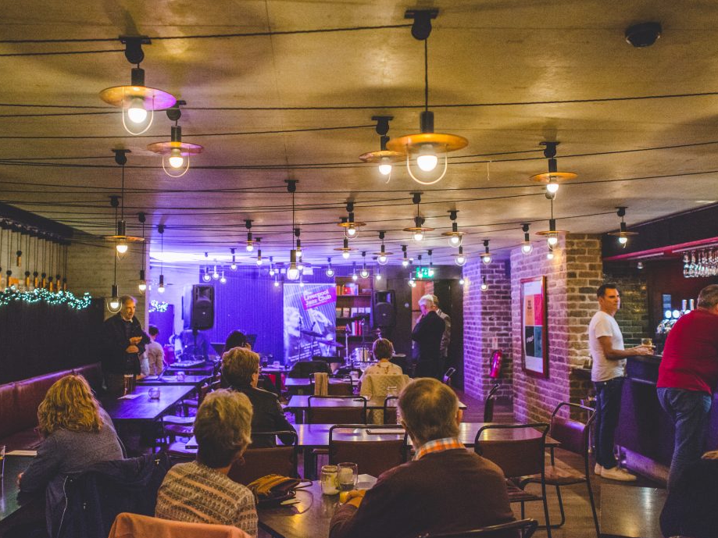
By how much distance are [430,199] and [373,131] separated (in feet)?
9.01

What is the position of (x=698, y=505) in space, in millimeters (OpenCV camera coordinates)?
(1172, 821, 2256)

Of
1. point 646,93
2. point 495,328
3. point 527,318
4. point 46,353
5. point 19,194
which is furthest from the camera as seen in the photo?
point 495,328

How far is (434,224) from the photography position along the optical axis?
9121 mm

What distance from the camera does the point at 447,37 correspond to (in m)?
2.96

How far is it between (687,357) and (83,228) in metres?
8.17

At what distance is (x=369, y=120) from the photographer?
4191mm

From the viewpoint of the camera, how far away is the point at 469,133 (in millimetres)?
4532

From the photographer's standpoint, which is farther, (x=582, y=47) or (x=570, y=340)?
(x=570, y=340)

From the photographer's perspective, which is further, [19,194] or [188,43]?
[19,194]

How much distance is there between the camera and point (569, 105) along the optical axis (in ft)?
13.0

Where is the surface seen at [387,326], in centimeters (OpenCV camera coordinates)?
(63, 131, 1434)

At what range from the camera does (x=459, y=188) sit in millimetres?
6504

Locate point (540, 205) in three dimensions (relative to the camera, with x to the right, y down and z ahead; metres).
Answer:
(2.11, -0.74, 7.51)

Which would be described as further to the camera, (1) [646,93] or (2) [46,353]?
(2) [46,353]

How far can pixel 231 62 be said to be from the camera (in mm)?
3194

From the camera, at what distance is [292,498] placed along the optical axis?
9.15 feet

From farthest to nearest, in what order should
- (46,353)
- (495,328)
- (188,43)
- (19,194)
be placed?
(495,328)
(46,353)
(19,194)
(188,43)

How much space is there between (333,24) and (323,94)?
87 cm

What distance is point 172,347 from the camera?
15.6 meters

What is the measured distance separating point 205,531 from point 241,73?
7.74ft

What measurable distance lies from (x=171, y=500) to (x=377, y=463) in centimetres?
159

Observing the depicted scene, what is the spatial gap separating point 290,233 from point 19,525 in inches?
299
